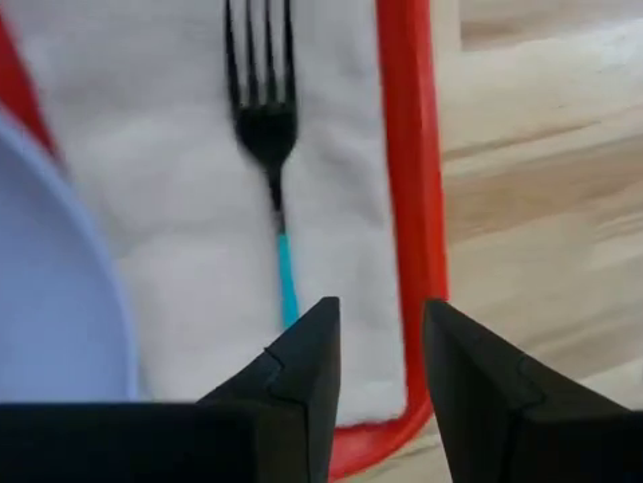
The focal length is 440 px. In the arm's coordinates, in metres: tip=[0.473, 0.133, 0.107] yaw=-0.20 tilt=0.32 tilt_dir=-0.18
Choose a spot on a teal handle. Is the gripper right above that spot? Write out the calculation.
Teal handle: at (287, 275)
Where the gripper would land: (304, 221)
Error right in the image: about -0.009 m
Error up in the image: about -0.025 m
Image right, in the arm's axes = (cos(yaw), sin(yaw)) = (cos(-0.20), sin(-0.20)) = (0.980, -0.199)
Image up, in the arm's axes = (-sin(yaw), cos(yaw)) = (0.199, 0.980)
Move = error right * image right + error up * image up = -0.009 * (0.980, -0.199) + (-0.025) * (0.199, 0.980) = (-0.014, -0.023) m
Goal = tip + move = (0.473, 0.133) + (-0.014, -0.023) = (0.459, 0.110) m
Distance to move = sqrt((-0.014)^2 + (-0.023)^2) = 0.027 m
Lined up (within 0.02 m)? 0.027 >= 0.02, so no
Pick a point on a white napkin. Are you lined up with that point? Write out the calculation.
White napkin: at (170, 201)
Where the gripper would land: (304, 221)
Error right in the image: about -0.055 m
Error up in the image: about 0.013 m
Image right, in the arm's axes = (cos(yaw), sin(yaw)) = (cos(-0.20), sin(-0.20)) = (0.980, -0.199)
Image up, in the arm's axes = (-sin(yaw), cos(yaw)) = (0.199, 0.980)
Move = error right * image right + error up * image up = -0.055 * (0.980, -0.199) + 0.013 * (0.199, 0.980) = (-0.051, 0.024) m
Goal = tip + move = (0.473, 0.133) + (-0.051, 0.024) = (0.422, 0.157) m
Distance to move = sqrt((-0.051)^2 + 0.024^2) = 0.056 m
Lined up (within 0.02 m)? 0.056 >= 0.02, so no
